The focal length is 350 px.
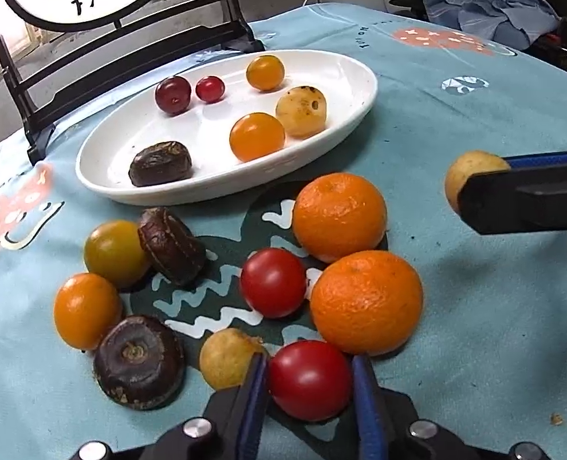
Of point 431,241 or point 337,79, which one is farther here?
point 337,79

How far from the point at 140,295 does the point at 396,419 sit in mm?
152

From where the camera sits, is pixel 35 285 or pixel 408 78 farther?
pixel 408 78

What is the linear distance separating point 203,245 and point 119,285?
5.3 centimetres

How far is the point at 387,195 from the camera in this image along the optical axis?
0.202 meters

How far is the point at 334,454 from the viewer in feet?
0.348

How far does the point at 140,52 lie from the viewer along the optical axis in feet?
1.466

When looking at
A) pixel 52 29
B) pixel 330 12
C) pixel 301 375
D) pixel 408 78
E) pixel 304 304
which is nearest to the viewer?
pixel 301 375

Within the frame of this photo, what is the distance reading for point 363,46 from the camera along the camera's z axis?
39.8cm

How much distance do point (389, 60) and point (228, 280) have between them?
0.308 meters

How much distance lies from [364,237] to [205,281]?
86 millimetres

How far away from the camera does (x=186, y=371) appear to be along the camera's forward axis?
14.4 cm

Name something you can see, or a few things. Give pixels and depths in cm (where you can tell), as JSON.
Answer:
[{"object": "blue-clothed counter", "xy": [508, 310], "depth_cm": 13.2}, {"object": "white oval plate", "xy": [355, 107]}, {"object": "small tan fruit", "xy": [468, 165]}, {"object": "red tomato", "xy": [308, 379], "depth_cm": 10.8}]

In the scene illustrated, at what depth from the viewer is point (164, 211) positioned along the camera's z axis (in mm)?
170

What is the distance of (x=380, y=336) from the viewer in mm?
118

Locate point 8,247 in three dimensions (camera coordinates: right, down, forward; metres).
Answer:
(-0.252, 0.006, 0.249)

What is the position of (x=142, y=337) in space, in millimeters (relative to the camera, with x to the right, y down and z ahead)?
(-62, 45, 140)

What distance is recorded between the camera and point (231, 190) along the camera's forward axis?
201mm
